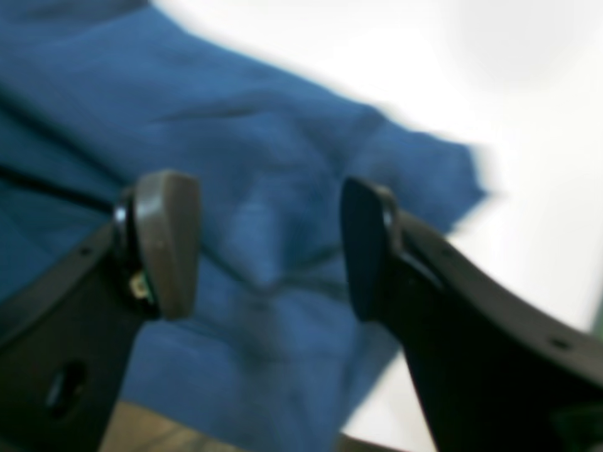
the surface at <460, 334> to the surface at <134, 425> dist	0.15 meters
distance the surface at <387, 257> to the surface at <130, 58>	0.15 meters
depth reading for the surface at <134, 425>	0.15 meters
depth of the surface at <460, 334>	0.07 meters
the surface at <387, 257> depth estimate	0.09 meters
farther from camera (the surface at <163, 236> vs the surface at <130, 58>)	The surface at <130, 58>
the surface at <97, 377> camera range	0.07 meters
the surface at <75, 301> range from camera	0.06 meters
